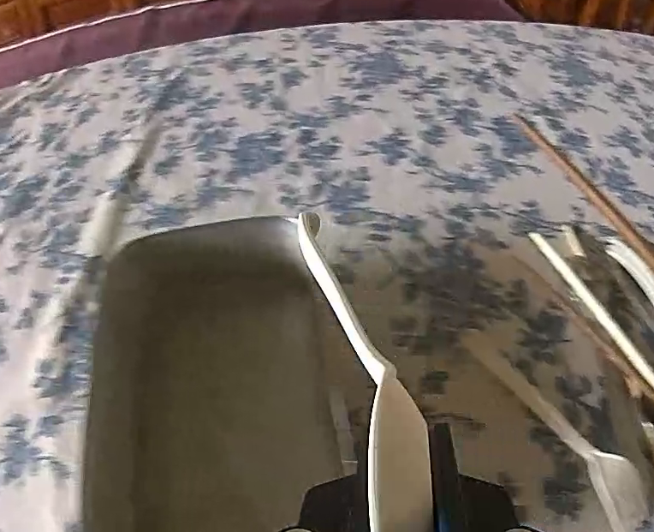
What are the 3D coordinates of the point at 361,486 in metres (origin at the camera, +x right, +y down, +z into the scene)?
(0.006, 0.041, 0.091)

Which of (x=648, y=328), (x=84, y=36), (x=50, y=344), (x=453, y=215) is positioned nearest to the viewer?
(x=648, y=328)

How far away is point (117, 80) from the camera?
0.573 metres

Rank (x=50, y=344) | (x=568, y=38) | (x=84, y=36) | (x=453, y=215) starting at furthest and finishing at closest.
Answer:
(x=84, y=36) > (x=568, y=38) > (x=453, y=215) > (x=50, y=344)

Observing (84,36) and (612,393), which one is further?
(84,36)

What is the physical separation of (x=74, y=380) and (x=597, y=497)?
1.010ft

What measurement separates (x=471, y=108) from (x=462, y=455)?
1.114ft

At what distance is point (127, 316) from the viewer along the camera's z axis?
0.956 ft

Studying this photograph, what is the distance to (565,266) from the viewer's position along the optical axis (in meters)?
0.307

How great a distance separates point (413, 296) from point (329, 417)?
9.6 cm

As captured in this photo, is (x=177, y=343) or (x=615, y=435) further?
(x=177, y=343)

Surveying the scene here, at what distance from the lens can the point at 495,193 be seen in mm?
386

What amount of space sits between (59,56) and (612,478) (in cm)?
118.5

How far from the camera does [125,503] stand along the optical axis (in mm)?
228

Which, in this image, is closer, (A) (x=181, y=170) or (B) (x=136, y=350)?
(B) (x=136, y=350)

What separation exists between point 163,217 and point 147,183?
1.98 inches

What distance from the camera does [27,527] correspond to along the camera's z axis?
23.2 cm

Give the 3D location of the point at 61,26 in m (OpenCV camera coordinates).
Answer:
(-0.703, -0.617, 1.136)

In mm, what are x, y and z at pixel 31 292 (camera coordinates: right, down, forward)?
(-223, 15, 350)

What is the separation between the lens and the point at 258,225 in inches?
11.82

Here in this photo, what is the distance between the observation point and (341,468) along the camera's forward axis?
9.81 inches

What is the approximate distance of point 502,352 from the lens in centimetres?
28.9

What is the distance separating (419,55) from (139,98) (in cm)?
31.2
